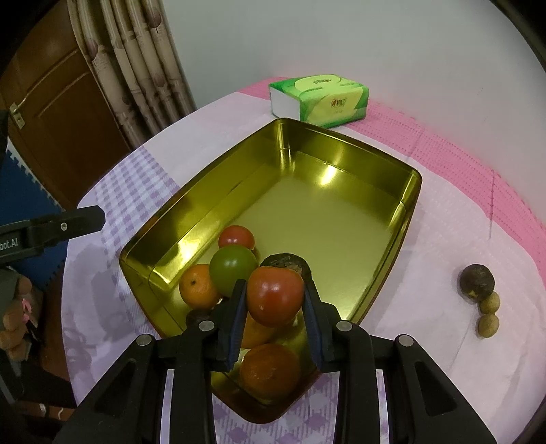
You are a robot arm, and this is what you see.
Is the surface at (x=388, y=322) further back in the scene than the surface at (x=198, y=237)? (yes/no) Answer: No
Is the surface at (x=180, y=195) further back in the scene than the surface at (x=343, y=87)? (yes/no) Answer: No
Is the surface at (x=342, y=312) further back in the scene than the surface at (x=256, y=81)? (yes/no) Answer: No
Where along the depth axis is the surface at (x=355, y=130), counting from the camera? Answer: Approximately 28.2 cm
Please give distance of the surface at (x=355, y=130) from the surface at (x=256, y=81). Answer: Approximately 44.9 cm
Tell me how far it is between the surface at (x=180, y=195) and the surface at (x=198, y=237). Answer: Approximately 4.8 cm
